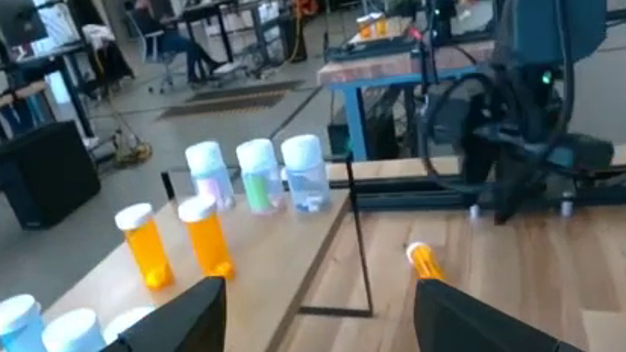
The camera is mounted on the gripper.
[request] Advising a photographer using on-camera flash on two matching objects: which risks being overexposed, the small bottle at 303,146 or the white cap at 14,311?
A) the small bottle
B) the white cap
[reply] B
[request] To shift the view from the yellow-orange medicine bottle at 135,219 toward the white cap at 14,311, should the camera pan right or left?
A) left
B) right
[reply] A
[request] If the camera swivels sideways, in which direction, left or right, does the yellow-orange medicine bottle at 135,219 get centred before it is lost?
A) left
B) right
[reply] A
[request] If the arm must approach the white cap at 14,311 from the side without crossing over the small bottle at 303,146 in the image, should it come from the left or right?
A) left
B) right
[reply] A
[request] Using screen coordinates where y increases downward, is the dy needed to move a cursor from the white cap at 14,311 to the yellow-orange medicine bottle at 135,219 negative or positive?
A) negative
B) positive
[reply] A
[request] With fake shallow focus locked on the nearest part of the scene, which of the white cap at 14,311 or the small bottle at 303,146 would look crisper?
A) the white cap
B) the small bottle
[reply] A
